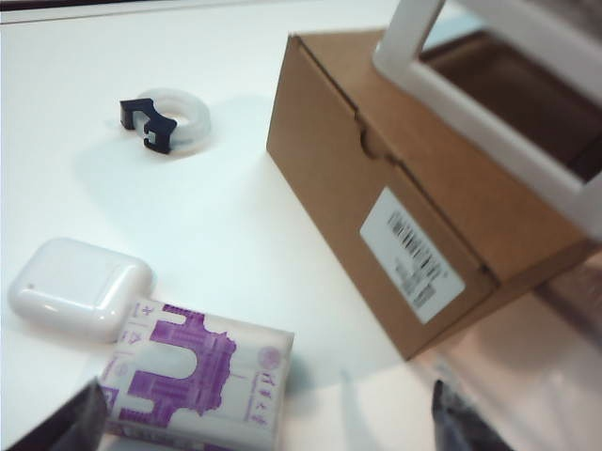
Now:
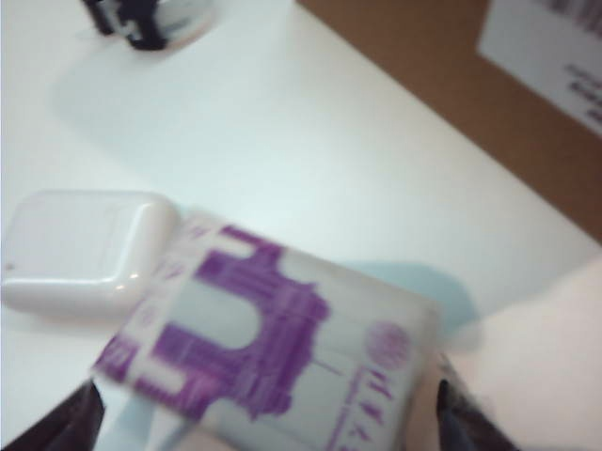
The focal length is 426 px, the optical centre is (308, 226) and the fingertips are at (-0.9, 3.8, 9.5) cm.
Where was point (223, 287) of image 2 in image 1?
[170, 343]
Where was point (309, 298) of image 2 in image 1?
[224, 341]
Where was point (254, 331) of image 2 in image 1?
[194, 365]
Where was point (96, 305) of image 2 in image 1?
[83, 327]
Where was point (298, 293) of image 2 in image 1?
[217, 339]
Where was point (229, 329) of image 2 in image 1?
[178, 367]
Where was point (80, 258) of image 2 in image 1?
[81, 291]
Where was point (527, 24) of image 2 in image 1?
[382, 232]
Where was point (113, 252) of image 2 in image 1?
[104, 292]
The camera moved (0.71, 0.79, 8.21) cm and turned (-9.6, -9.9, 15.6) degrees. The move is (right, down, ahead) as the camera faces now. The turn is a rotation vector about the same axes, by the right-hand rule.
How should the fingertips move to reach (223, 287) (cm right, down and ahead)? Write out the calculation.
In image 1: (170, 343)
Lens distortion: small
Without the rotation = (170, 343) rotated by (9.6, 9.9, -15.6) degrees = (275, 288)
Shift in x = 275 − 223 = 52 px
Pixels from centre = 275 − 308 = -33 px
Depth = (focal length × move right − pixels from centre × move ahead) / shift = (426 × 0.71 − (-33) × 8.21) / 52 = (302.46 − (-270.93)) / 52 = 573.39 / 52 = 11.0 cm
Right of the camera = (x − centre x) × depth / focal length = (223 − 308) × 11.0 / 426 = -2.2 cm
Down from the camera = (y − centre y) × depth / focal length = (287 − 226) × 11.0 / 426 = 1.6 cm
From the fingertips = (right, down, depth) − fingertips = (-2.2, 1.6, 11.0) − (-0.9, 3.8, 9.5) = (-1.3, -2.2, 1.5) cm
Between the fingers? no
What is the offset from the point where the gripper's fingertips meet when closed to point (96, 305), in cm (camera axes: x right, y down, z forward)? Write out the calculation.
In image 1: (83, 327)
Lens distortion: small
Without the rotation = (83, 327) rotated by (9.6, 9.9, -15.6) degrees = (197, 292)
Shift in x = 197 − 96 = 101 px
Pixels from centre = 197 − 308 = -111 px
Depth = (focal length × move right − pixels from centre × move ahead) / shift = (426 × 0.71 − (-111) × 8.21) / 101 = (302.46 − (-911.31)) / 101 = 1213.77 / 101 = 12.0 cm
Right of the camera = (x − centre x) × depth / focal length = (96 − 308) × 12.0 / 426 = -6.0 cm
Down from the camera = (y − centre y) × depth / focal length = (305 − 226) × 12.0 / 426 = 2.2 cm
From the fingertips = (right, down, depth) − fingertips = (-6.0, 2.2, 12.0) − (-0.9, 3.8, 9.5) = (-5.1, -1.6, 2.5) cm
Between the fingers? no
